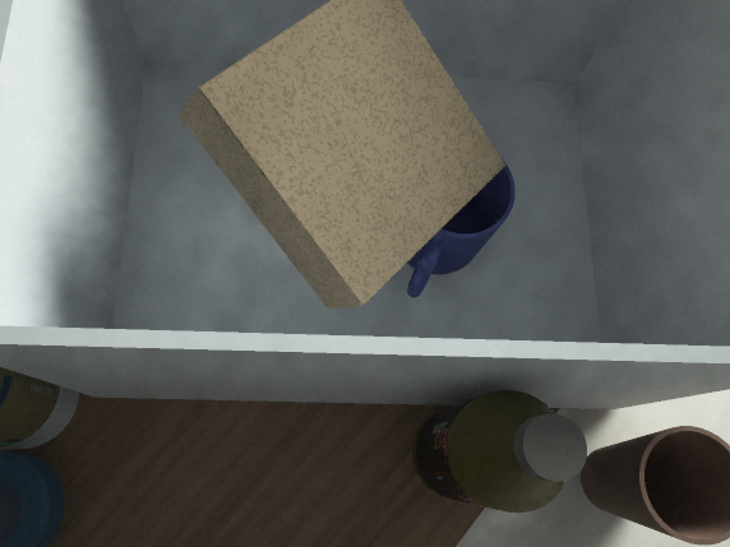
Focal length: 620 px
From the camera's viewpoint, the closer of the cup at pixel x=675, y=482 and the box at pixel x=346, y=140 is the box.
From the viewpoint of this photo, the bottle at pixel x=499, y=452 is 311 mm away.
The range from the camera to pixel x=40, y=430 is 411 mm.
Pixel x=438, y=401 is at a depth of 449 mm.
